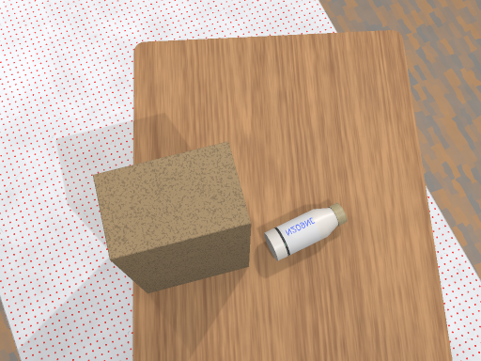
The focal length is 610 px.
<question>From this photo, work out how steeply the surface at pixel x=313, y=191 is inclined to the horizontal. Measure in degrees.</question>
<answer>0 deg</answer>
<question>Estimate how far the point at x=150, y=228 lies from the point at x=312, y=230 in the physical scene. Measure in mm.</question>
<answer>283 millimeters</answer>
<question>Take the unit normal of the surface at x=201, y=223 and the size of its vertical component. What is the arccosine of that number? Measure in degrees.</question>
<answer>0 deg</answer>
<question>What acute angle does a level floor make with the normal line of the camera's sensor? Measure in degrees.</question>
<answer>72 deg</answer>
